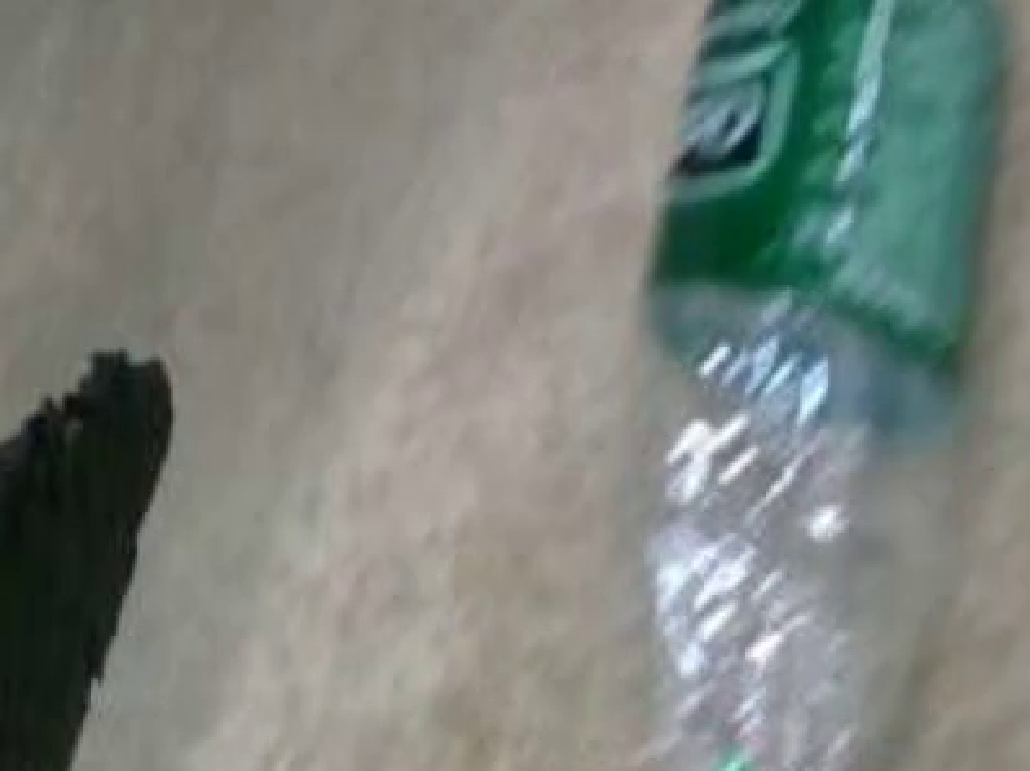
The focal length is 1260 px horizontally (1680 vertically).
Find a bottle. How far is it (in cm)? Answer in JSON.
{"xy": [842, 115], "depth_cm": 21.1}
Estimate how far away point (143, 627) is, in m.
0.311
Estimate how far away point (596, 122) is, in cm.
30.5
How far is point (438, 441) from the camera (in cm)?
29.5
